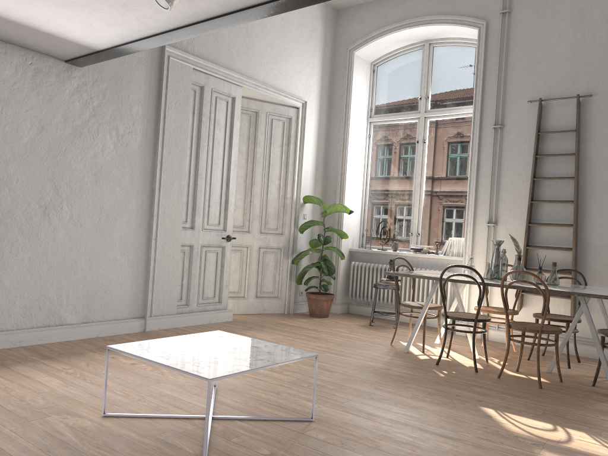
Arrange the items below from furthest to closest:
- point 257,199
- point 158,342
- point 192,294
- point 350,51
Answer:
1. point 350,51
2. point 257,199
3. point 192,294
4. point 158,342

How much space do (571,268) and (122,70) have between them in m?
5.05

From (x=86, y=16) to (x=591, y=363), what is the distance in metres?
5.41

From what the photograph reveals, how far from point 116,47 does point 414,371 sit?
11.7 ft

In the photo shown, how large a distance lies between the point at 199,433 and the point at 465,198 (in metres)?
5.20

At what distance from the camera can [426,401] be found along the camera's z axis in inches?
143

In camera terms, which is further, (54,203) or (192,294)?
(192,294)

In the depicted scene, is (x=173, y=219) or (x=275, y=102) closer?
(x=173, y=219)

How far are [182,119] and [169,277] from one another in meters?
1.69

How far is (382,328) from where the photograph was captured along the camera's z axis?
6.54 meters

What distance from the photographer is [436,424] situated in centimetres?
317

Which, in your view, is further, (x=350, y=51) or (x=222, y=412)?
(x=350, y=51)

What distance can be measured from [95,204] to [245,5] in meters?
2.56

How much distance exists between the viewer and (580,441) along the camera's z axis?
304cm

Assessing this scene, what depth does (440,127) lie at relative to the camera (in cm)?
723

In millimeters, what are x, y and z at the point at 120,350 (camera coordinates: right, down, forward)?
(-995, 641, 2859)

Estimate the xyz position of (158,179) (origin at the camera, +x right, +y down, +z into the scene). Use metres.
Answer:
(-1.50, -0.55, 5.42)

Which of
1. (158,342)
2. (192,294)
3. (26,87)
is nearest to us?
(158,342)

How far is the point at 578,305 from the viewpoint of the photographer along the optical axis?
563cm

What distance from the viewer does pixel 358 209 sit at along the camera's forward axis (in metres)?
7.83

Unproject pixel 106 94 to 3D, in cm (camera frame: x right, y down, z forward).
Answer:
(-185, -129, 492)

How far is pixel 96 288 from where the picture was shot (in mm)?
4937

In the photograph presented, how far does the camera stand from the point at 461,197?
23.0 feet
